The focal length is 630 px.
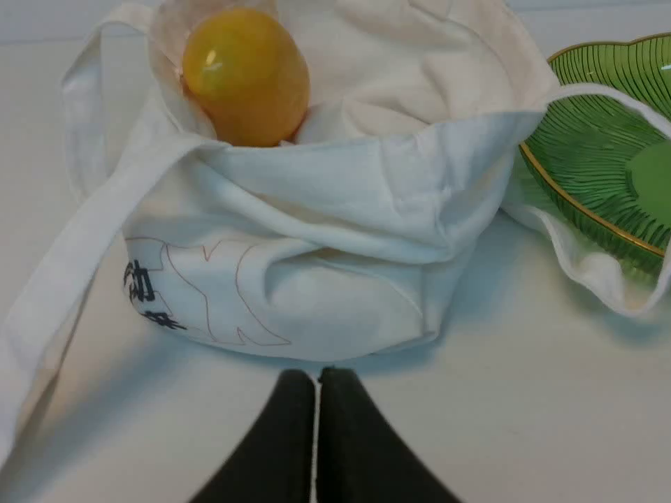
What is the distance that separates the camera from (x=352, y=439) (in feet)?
0.290

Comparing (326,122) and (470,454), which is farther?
(326,122)

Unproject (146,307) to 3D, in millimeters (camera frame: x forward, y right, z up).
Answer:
(264, -80, -24)

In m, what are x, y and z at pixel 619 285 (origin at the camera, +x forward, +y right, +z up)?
(0.279, 0.122, -0.015)

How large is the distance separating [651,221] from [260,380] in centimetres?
22.3

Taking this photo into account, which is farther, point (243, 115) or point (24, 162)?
point (24, 162)

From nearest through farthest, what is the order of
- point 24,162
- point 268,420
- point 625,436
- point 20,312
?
point 268,420
point 20,312
point 625,436
point 24,162

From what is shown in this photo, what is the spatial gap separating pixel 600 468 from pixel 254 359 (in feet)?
0.480

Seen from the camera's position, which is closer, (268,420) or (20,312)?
(268,420)

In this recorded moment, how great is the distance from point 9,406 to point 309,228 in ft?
0.428

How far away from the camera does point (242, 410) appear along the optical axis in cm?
26.3

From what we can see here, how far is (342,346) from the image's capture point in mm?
260

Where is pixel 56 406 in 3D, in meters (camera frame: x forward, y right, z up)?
(0.263, -0.118, -0.066)

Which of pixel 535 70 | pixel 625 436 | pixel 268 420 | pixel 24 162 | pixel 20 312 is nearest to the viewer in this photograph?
pixel 268 420

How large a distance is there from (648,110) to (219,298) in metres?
0.184

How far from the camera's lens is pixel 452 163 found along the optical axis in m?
0.232

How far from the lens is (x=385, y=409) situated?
264mm

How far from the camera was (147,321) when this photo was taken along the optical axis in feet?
0.977

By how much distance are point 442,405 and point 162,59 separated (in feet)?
0.694

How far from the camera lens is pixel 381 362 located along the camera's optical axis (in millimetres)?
282

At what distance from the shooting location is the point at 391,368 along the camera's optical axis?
0.280m

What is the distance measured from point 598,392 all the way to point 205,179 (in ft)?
0.613

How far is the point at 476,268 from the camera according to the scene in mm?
328
